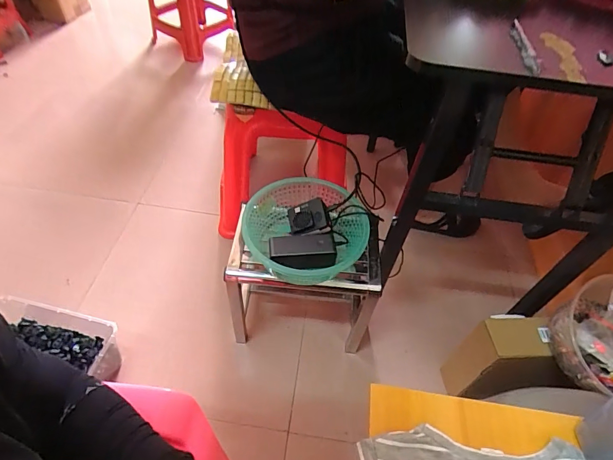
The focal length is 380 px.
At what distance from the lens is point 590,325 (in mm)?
743

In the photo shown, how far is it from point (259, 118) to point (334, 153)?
1.637 feet

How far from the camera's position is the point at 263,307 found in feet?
3.502

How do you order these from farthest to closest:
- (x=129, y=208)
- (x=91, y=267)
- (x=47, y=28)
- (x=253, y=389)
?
(x=47, y=28)
(x=129, y=208)
(x=91, y=267)
(x=253, y=389)

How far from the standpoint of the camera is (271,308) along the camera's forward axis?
1.069 meters

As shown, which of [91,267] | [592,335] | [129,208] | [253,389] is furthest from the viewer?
[129,208]

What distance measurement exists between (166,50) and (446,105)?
74.36 inches

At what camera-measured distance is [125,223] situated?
1.265 m

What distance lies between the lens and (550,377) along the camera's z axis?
2.457ft

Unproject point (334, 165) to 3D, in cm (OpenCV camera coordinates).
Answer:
(10.6, -24.5, 145.6)

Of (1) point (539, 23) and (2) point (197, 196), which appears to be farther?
(2) point (197, 196)

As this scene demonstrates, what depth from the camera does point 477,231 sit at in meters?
1.286

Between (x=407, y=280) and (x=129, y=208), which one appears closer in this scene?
(x=407, y=280)

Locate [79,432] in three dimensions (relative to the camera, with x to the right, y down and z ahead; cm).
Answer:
(-19.9, 17.7, 33.6)

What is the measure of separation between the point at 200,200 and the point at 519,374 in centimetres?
130.6

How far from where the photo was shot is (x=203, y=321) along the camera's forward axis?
3.438ft

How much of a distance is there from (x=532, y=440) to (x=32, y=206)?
57.15 inches

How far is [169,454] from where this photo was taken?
0.337 metres

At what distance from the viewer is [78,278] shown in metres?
1.117

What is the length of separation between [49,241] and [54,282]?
0.546ft

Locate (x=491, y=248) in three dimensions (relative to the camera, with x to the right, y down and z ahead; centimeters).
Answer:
(60.5, 6.0, 125.6)

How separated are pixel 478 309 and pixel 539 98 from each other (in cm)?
70.4

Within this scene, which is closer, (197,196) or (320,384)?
(320,384)
